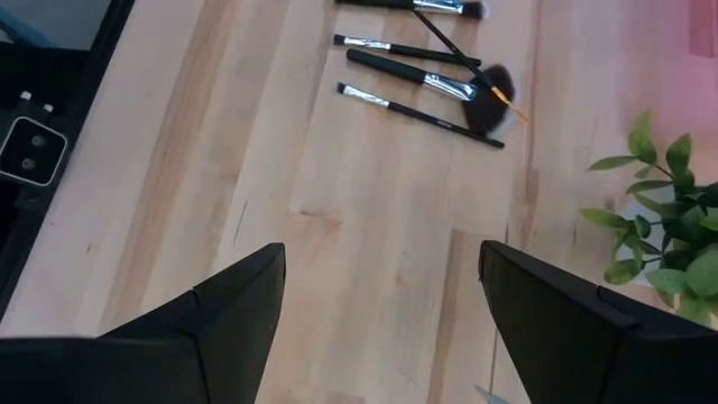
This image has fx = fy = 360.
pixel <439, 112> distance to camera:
0.32 m
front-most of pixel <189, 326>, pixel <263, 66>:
pixel <189, 326>
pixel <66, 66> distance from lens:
0.32 m
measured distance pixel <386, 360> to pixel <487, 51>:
0.28 m
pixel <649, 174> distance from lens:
0.24 m
